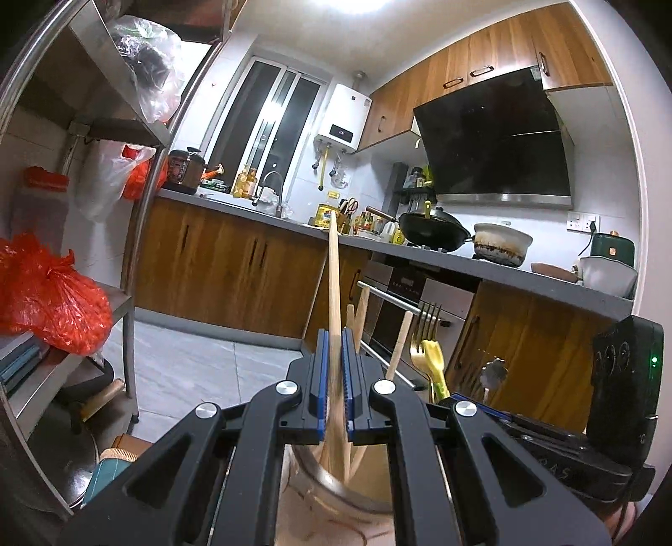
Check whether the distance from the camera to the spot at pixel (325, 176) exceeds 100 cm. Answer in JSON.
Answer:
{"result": true}
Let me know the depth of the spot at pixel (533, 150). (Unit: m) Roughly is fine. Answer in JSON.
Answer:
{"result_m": 0.78}
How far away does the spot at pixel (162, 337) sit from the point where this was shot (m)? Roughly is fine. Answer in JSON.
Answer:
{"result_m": 1.19}
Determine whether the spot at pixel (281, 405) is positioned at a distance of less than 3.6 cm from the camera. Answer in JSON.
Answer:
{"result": false}
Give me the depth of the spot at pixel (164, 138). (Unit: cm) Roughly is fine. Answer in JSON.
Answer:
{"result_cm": 46}
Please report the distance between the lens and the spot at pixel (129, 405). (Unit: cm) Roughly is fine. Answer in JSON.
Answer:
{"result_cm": 54}
